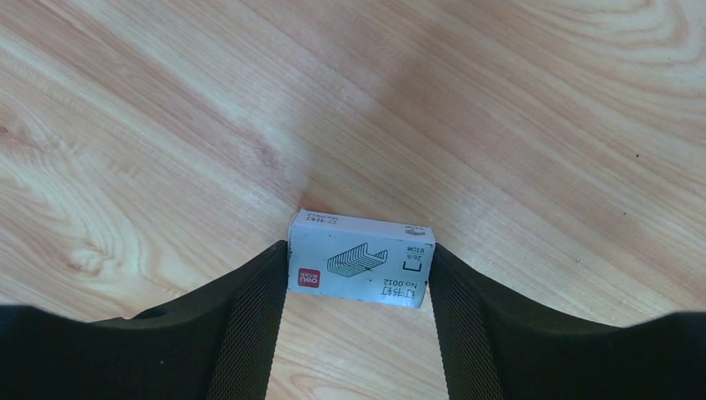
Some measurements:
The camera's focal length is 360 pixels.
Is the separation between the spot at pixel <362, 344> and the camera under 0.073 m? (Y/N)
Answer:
N
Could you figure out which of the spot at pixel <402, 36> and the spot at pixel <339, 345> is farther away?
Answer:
My answer is the spot at pixel <339, 345>.
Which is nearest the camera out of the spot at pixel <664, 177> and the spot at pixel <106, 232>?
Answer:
That's the spot at pixel <664, 177>.
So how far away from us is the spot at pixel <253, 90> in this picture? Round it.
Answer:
It's roughly 0.13 m from the lens.
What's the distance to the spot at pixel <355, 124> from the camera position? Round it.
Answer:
Depth: 0.14 m.
